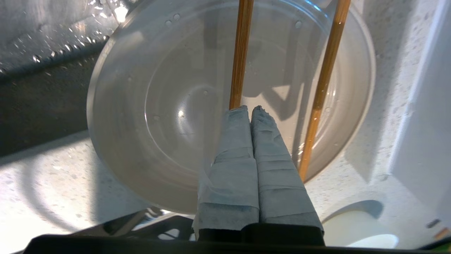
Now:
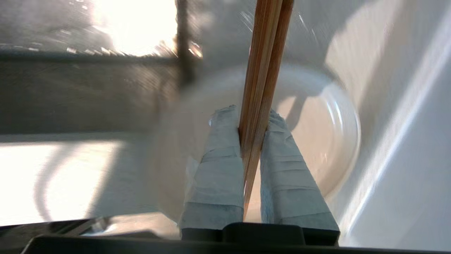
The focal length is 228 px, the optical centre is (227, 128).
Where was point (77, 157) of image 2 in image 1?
[40, 176]
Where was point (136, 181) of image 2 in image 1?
[116, 181]
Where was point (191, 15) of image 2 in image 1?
out of view
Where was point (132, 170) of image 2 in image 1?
[106, 172]
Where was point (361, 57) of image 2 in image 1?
out of view
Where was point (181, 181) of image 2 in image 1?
[160, 168]
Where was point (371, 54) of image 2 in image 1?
out of view
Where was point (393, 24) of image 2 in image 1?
out of view
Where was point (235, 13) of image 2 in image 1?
out of view
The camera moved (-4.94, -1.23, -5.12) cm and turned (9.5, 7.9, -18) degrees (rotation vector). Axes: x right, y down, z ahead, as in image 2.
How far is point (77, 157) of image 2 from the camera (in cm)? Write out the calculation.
Same point in image 1: (40, 176)
Lens distortion: small
With the camera's turn undone = (40, 176) rotated by (-9.5, -7.9, 18) degrees = (-40, 149)
Parallax in x = -40 − 77 = -117 px
Pixels from centre = -40 − 227 = -267 px
Depth = (focal length × move right − pixels from centre × move ahead) ÷ parallax = (228 × (-4.94) − (-267) × (-5.12)) ÷ (-117) = (-1126.32 − 1367.04) ÷ (-117) = -2493.36 ÷ (-117) = 21.3 cm
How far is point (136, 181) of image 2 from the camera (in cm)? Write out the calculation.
Same point in image 1: (116, 181)
Lens distortion: small
With the camera's turn undone = (116, 181) rotated by (-9.5, -7.9, 18) degrees = (49, 181)
Parallax in x = 49 − 136 = -87 px
Pixels from centre = 49 − 227 = -178 px
Depth = (focal length × move right − pixels from centre × move ahead) ÷ parallax = (228 × (-4.94) − (-178) × (-5.12)) ÷ (-87) = (-1126.32 − 911.36) ÷ (-87) = -2037.68 ÷ (-87) = 23.4 cm
